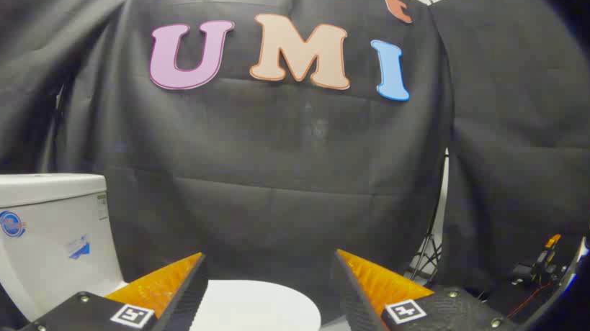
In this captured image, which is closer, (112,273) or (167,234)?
(112,273)

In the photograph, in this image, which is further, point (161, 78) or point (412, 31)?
point (412, 31)

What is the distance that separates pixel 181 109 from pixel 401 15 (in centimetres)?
111.2

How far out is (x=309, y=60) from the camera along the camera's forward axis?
700 millimetres

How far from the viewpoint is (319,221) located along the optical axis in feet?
2.253

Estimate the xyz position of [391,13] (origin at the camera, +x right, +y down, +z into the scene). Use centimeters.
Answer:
(48.4, -82.4, 83.1)

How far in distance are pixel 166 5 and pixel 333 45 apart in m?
0.654

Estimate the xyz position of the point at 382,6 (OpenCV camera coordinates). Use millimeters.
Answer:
(444, -857, 820)

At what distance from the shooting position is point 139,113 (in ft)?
1.849

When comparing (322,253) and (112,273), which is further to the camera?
(322,253)

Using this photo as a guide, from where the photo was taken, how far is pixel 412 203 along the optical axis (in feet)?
2.611

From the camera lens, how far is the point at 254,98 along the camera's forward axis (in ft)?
2.151

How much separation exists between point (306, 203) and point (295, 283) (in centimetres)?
30.8

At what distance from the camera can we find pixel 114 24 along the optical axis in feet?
1.603

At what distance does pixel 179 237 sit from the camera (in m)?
0.599

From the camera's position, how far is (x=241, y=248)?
2.076 ft

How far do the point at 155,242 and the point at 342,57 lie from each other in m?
0.915
